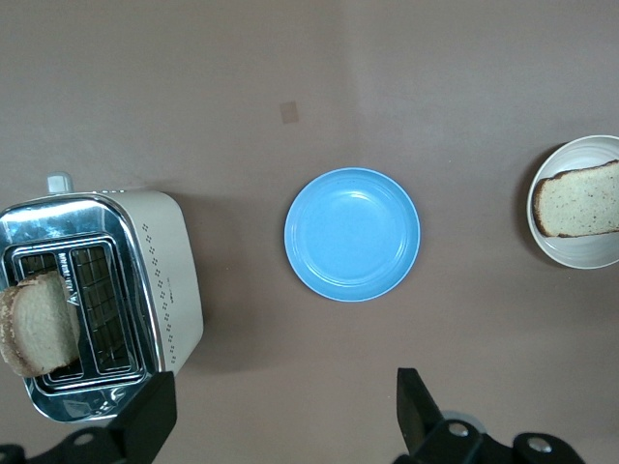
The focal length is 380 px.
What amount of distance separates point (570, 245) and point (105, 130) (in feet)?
2.347

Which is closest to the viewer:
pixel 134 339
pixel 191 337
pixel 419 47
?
pixel 134 339

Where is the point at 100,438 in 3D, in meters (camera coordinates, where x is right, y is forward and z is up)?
(-0.059, 0.104, -0.057)

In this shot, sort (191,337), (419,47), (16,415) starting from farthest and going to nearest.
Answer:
(16,415), (419,47), (191,337)

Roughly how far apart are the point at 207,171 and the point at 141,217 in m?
0.159

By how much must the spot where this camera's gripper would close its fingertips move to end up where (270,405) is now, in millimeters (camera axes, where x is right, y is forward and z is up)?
(-58, 442, -213)

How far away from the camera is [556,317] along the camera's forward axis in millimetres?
595

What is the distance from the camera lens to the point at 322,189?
1.795 ft

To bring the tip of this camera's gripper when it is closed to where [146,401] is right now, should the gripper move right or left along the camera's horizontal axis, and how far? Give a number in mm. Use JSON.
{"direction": "left", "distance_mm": 45}

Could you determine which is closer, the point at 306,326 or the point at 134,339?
the point at 134,339

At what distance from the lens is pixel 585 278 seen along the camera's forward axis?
23.13 inches

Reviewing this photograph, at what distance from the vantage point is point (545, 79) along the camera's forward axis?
54.5 cm

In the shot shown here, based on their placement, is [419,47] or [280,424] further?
[280,424]

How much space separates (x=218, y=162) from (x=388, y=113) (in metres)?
0.260

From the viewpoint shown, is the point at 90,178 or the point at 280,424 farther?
the point at 280,424

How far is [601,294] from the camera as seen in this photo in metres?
0.592

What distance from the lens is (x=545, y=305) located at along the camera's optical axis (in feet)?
1.943

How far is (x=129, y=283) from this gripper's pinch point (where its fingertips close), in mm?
292

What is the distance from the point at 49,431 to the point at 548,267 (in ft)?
2.742

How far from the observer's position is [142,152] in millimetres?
547

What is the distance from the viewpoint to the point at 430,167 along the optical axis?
55.9 cm

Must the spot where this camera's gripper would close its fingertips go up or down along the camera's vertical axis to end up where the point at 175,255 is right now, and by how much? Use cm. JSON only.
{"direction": "up", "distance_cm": 3.7}

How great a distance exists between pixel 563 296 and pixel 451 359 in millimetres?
204

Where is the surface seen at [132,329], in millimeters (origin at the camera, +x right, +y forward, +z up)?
(-193, 400, -100)

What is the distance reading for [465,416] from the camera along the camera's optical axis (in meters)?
0.616

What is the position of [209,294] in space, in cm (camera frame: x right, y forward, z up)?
(-15.9, 57.8, -9.0)

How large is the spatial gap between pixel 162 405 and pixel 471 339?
1.855 ft
